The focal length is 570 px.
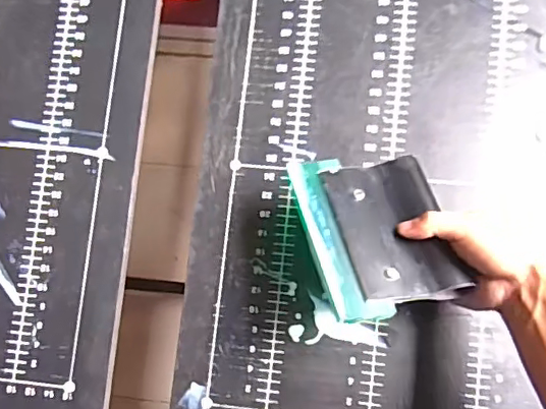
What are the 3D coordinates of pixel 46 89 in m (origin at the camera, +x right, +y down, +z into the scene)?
(-0.251, -0.123, 0.624)

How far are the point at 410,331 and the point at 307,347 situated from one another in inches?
4.01

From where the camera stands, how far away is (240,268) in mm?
584

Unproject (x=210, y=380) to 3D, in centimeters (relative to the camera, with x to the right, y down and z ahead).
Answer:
(-6.5, 18.0, 54.9)

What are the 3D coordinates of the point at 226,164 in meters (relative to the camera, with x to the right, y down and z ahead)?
(-0.053, -0.038, 0.615)

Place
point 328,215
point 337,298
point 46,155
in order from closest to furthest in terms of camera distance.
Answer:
point 337,298
point 328,215
point 46,155

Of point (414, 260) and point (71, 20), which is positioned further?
point (71, 20)

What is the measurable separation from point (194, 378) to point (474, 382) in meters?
0.274

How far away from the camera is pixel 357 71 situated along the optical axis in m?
0.649

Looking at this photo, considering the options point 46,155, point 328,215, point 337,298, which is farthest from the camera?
point 46,155

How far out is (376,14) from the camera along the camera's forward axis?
0.671 m

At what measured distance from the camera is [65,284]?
22.40 inches

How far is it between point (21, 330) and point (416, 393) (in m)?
0.407

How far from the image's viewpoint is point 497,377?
0.560 meters

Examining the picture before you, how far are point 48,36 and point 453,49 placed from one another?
0.438 meters

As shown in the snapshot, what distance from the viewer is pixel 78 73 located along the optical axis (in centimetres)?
63.5

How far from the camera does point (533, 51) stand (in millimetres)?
661

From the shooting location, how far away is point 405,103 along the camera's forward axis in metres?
0.642

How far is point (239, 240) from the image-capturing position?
59.3 centimetres

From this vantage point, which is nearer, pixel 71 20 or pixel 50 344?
pixel 50 344

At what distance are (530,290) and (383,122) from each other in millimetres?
236

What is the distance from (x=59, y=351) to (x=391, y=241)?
1.131 feet

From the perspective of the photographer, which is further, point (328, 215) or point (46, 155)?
point (46, 155)
